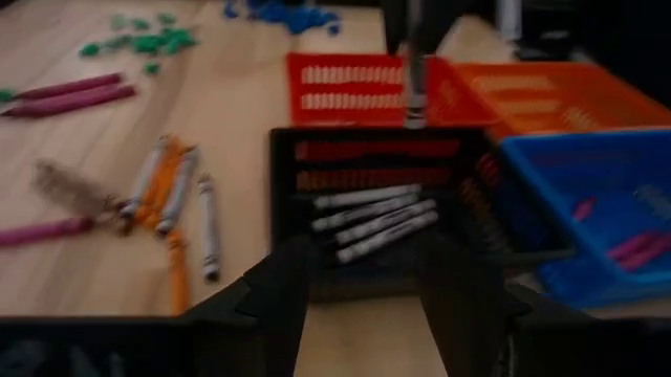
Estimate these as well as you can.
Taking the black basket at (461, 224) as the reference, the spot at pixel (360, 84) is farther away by 3 inches.
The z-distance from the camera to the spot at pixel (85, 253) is 8 inches.
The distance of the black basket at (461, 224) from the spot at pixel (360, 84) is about 6 inches.
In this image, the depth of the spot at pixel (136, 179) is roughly 10 inches.
